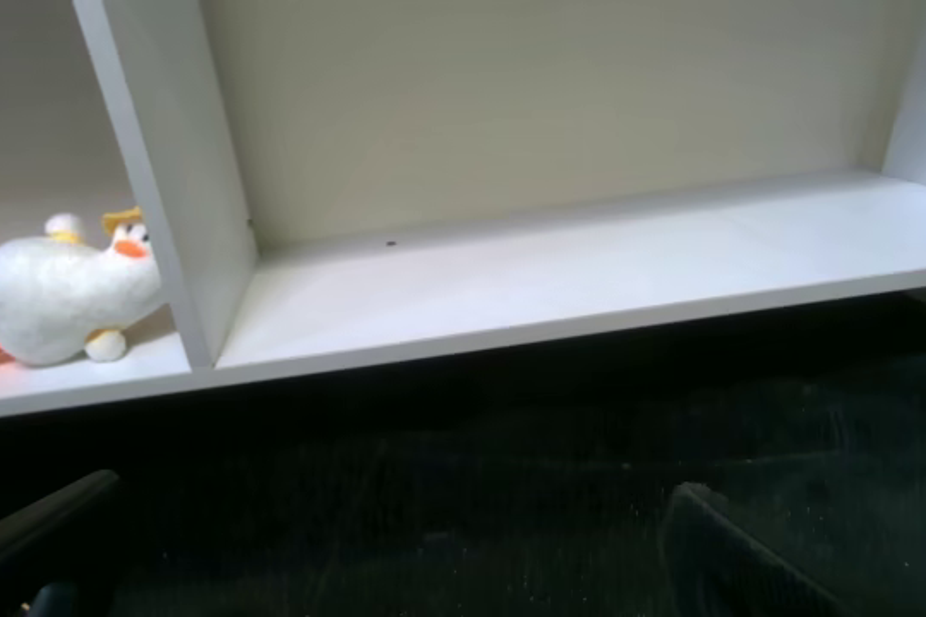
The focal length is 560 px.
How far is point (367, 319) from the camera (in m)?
0.344
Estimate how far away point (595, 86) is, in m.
0.441
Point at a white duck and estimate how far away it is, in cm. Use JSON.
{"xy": [62, 292], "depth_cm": 31.4}
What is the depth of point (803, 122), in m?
0.470
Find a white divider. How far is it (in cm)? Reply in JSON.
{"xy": [146, 35], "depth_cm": 28.5}
